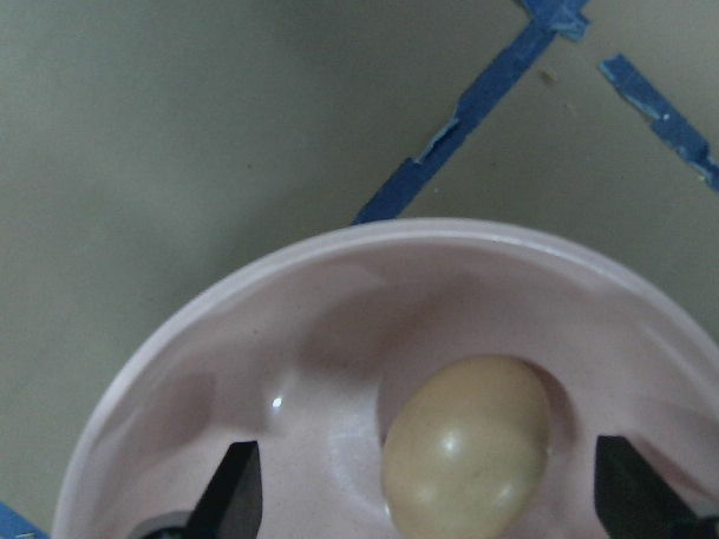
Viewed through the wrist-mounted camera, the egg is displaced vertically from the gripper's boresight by 0.7 cm up.
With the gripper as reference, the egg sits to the right.
